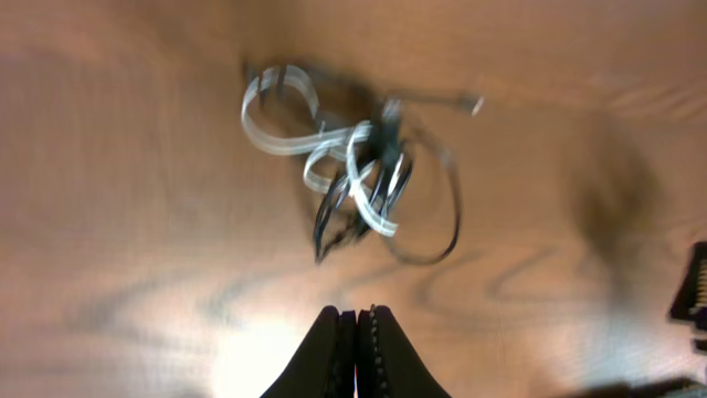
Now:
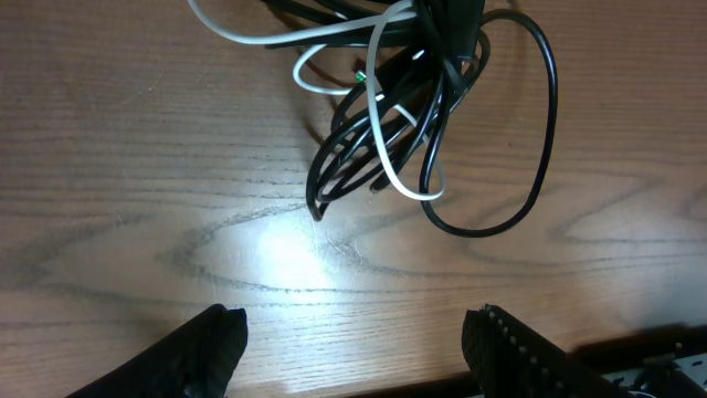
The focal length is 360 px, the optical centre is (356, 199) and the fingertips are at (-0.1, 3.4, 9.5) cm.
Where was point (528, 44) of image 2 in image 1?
[439, 165]
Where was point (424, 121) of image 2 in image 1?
[378, 184]
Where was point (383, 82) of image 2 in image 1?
[356, 165]
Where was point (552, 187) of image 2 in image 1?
[477, 253]
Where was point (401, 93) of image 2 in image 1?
[365, 170]
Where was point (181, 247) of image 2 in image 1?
[215, 299]
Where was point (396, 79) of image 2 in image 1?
[362, 165]
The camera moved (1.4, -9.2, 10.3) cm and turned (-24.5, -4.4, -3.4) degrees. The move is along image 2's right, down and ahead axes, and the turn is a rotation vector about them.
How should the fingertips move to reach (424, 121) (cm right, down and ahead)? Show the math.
Match in image 1: (378, 184)
Lens distortion: small
Corrected for the turn = (378, 184) rotated by (24.5, 4.4, 3.4) degrees = (417, 18)
Shift in y = 18 - 121 = -103 px
Pixels from centre = 18 - 199 = -181 px
Depth = (focal length * move down - pixels from centre * move ahead) / shift = (360 * (-9.2) - (-181) * 10.3) / (-103) = (-3312 - (-1864.3)) / (-103) = -1447.7 / (-103) = 14.1 cm
Right of the camera = (x - centre x) * depth / focal length = (424 - 356) * 14.1 / 360 = 2.7 cm
Down from the camera = (y - centre y) * depth / focal length = (121 - 199) * 14.1 / 360 = -3.1 cm
Offset = (right, down, depth) - fingertips = (2.7, -3.1, 14.1) - (-0.1, 3.4, 9.5) = (2.8, -6.5, 4.6) cm
Between the fingers? no
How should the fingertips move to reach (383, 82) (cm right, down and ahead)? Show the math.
Match in image 1: (356, 165)
Lens distortion: small
Corrected for the turn = (356, 165) rotated by (24.5, 4.4, 3.4) degrees = (394, -7)
Shift in y = -7 - 82 = -89 px
Pixels from centre = -7 - 199 = -206 px
Depth = (focal length * move down - pixels from centre * move ahead) / shift = (360 * (-9.2) - (-206) * 10.3) / (-89) = (-3312 - (-2121.8)) / (-89) = -1190.2 / (-89) = 13.4 cm
Right of the camera = (x - centre x) * depth / focal length = (383 - 356) * 13.4 / 360 = 1.0 cm
Down from the camera = (y - centre y) * depth / focal length = (82 - 199) * 13.4 / 360 = -4.4 cm
Offset = (right, down, depth) - fingertips = (1.0, -4.4, 13.4) - (-0.1, 3.4, 9.5) = (1.1, -7.8, 3.9) cm
Between the fingers? no
